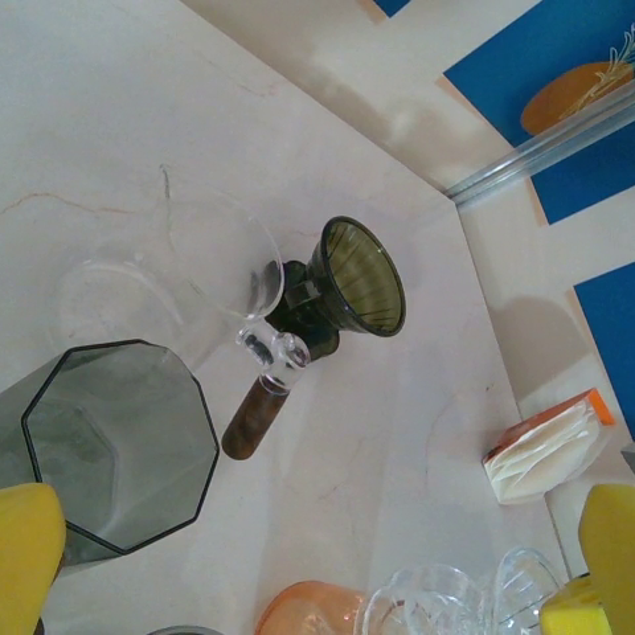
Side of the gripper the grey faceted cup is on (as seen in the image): left
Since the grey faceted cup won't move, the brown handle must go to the left in the image to meet it.
